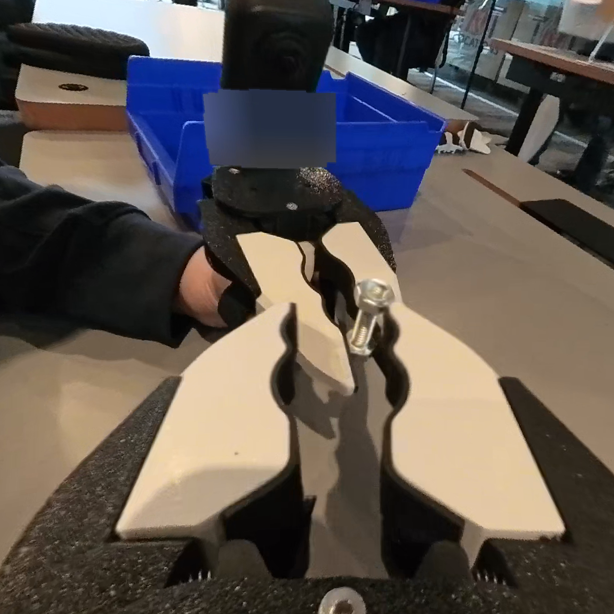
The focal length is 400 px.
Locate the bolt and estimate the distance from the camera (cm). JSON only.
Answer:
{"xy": [364, 318], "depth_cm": 15.1}

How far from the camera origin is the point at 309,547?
0.182m

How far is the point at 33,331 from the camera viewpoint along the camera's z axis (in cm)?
28.2

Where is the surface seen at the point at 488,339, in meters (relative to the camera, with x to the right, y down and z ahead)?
(0.155, 0.029, 0.318)

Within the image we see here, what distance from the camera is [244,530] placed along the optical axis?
0.209 ft

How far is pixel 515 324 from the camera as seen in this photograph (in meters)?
0.336

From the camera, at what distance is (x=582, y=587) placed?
1.87 inches

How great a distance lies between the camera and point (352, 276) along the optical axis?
0.188m

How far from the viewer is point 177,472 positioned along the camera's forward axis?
0.231 ft

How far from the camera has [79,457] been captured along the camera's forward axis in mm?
213

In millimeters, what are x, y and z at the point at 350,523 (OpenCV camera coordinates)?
(24, 112, 193)
